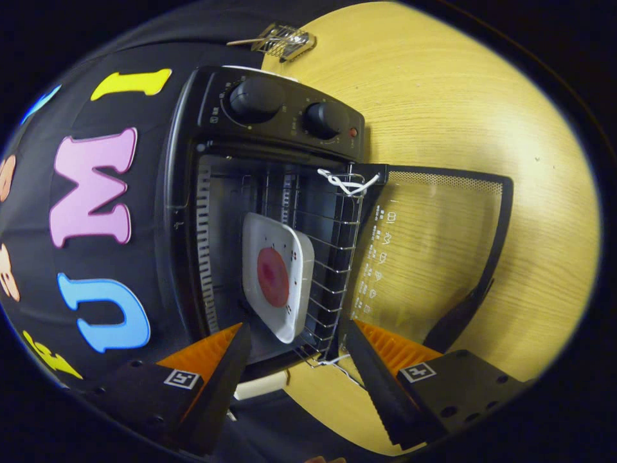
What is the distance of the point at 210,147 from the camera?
114mm

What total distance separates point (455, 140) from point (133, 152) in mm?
704

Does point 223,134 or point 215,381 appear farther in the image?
point 223,134

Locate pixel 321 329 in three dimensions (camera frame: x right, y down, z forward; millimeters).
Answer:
(17, 129, 219)

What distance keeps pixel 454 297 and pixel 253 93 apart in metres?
0.240

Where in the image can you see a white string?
(346,186)

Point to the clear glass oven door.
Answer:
[427, 251]

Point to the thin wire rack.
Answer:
(339, 271)

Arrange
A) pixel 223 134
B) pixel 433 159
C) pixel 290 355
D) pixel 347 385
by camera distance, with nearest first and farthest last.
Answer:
pixel 223 134, pixel 433 159, pixel 290 355, pixel 347 385

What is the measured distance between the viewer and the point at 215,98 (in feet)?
0.325

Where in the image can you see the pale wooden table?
(458, 96)

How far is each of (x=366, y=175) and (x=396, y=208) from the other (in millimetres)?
51

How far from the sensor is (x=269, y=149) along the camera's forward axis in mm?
140

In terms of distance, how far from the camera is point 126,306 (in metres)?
0.422

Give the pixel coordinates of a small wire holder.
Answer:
(285, 39)

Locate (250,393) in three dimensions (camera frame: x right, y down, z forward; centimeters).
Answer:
(-12.6, 42.5, 32.7)

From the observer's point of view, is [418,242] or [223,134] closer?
[223,134]

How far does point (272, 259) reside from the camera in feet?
0.764

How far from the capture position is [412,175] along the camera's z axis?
0.145 metres

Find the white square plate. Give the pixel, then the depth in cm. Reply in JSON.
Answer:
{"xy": [292, 256], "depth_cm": 19.8}

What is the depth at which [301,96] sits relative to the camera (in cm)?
13.5

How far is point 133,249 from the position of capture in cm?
44.5

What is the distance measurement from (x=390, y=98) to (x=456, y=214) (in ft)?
0.545
